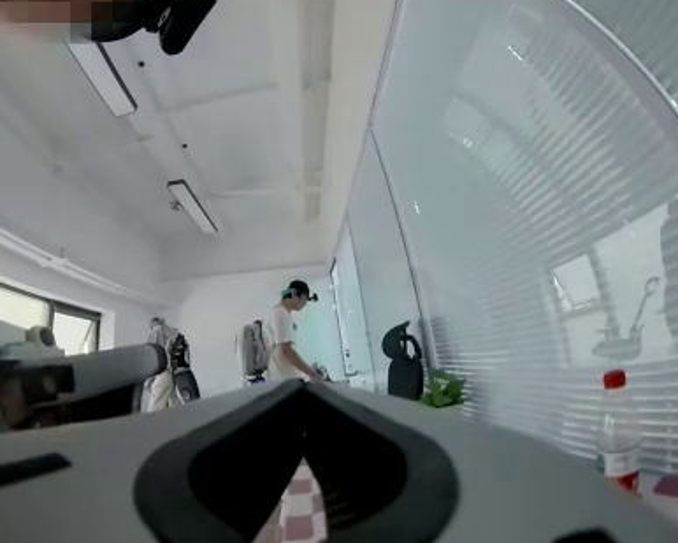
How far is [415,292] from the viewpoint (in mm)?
1293

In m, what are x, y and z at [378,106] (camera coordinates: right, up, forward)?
(0.246, 0.950, 1.383)

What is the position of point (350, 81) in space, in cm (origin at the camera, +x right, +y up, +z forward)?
(11.5, 143.2, 174.9)

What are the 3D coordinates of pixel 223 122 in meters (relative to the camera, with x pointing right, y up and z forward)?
(-1.212, 1.610, 2.445)

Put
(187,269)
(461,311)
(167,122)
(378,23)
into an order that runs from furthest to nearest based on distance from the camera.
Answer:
(187,269)
(167,122)
(378,23)
(461,311)

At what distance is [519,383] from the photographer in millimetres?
673

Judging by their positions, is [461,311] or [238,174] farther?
[238,174]

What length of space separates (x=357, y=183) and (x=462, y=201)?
136.3 centimetres

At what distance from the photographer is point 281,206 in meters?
4.336

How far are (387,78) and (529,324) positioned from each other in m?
1.290

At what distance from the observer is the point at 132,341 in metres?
3.361

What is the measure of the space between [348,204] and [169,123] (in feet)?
6.864

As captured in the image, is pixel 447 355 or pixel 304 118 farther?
pixel 304 118

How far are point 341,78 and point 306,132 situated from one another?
1096 millimetres

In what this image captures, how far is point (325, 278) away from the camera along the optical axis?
4.589 m

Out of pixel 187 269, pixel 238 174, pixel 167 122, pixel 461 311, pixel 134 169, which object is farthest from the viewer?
pixel 187 269

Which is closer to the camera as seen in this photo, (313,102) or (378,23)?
(378,23)

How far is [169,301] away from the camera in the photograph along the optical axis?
413.2cm

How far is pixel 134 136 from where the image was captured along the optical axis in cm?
214.0

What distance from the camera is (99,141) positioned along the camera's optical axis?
200.9cm

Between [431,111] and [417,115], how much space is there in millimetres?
119

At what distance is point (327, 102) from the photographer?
2.589m

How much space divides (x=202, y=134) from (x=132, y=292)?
2365 millimetres
